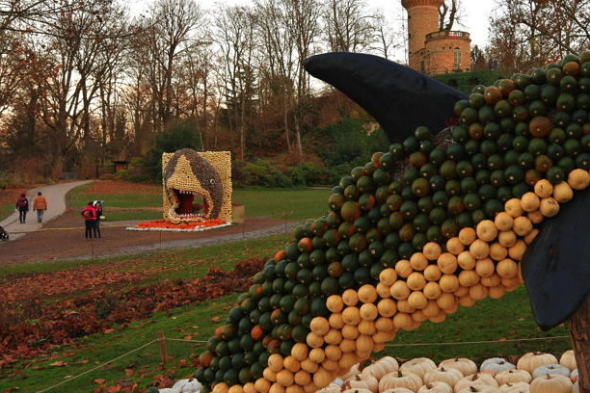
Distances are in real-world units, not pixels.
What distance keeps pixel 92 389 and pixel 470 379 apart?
396 cm

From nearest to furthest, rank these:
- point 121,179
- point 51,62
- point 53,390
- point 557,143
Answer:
point 557,143 < point 53,390 < point 51,62 < point 121,179

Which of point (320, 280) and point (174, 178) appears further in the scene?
point (174, 178)

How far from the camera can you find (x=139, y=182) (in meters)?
49.3

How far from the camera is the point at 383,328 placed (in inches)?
169

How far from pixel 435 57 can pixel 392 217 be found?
52.6m

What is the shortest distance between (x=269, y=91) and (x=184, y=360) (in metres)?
49.0

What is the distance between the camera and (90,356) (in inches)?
342

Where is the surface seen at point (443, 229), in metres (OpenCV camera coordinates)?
(0.94, 0.21, 4.00)

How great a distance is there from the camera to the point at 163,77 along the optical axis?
5692 cm

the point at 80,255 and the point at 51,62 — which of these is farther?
the point at 80,255

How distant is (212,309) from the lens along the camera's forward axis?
1049 cm

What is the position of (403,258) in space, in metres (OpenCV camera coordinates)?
(0.72, 0.40, 4.22)

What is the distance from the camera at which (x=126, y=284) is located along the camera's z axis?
14.2 m

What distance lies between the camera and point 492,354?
22.7 feet

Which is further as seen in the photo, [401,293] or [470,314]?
[470,314]

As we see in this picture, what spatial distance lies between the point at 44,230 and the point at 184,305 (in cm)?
1856

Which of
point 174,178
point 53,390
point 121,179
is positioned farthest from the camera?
point 121,179

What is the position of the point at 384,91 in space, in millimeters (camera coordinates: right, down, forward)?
(607, -709, 4296)

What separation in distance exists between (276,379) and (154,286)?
28.1 feet

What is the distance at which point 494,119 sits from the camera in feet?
13.0

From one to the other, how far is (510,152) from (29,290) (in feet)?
42.7

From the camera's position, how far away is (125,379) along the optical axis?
762 cm
